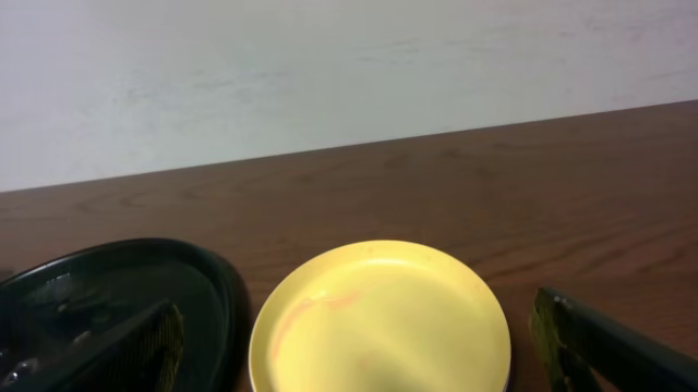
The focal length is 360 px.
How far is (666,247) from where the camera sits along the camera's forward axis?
31.4 centimetres

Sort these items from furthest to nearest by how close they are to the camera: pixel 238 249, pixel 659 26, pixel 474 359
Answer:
pixel 659 26
pixel 238 249
pixel 474 359

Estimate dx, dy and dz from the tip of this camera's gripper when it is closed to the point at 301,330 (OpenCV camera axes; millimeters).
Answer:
(-37, 78, 198)

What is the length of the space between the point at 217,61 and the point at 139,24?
12.6 cm

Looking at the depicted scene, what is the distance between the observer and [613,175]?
41.9 cm

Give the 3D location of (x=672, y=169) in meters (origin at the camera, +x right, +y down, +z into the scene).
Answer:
(0.385, -0.030, 0.413)

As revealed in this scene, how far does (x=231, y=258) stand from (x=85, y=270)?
180 millimetres

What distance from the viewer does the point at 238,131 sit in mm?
623

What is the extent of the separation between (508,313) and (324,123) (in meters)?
0.425

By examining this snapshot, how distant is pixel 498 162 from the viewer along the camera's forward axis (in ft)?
1.612

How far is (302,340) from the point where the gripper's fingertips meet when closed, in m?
0.211

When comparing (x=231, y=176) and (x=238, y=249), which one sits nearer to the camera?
(x=238, y=249)

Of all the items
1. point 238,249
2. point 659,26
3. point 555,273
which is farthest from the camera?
point 659,26

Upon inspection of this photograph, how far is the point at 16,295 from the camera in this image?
0.394 m

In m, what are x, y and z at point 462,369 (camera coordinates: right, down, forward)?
(0.081, 0.122, 0.244)

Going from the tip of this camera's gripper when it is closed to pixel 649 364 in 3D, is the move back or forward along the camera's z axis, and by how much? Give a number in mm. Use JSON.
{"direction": "back", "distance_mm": 36}

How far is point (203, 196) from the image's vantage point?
1.800 feet

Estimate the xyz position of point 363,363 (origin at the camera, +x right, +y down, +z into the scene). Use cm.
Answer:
(1.3, 12.6, 26.4)

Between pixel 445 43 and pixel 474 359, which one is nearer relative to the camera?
pixel 474 359

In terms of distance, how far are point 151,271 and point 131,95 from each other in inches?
14.04

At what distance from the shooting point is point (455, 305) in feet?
0.947

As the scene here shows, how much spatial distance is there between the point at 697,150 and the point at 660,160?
5.0cm

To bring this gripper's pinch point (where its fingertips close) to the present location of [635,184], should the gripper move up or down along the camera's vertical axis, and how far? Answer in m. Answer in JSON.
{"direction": "up", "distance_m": 0.046}

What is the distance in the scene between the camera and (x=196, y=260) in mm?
387

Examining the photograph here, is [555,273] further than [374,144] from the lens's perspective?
No

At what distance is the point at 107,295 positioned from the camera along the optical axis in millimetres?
374

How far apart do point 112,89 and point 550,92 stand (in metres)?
0.724
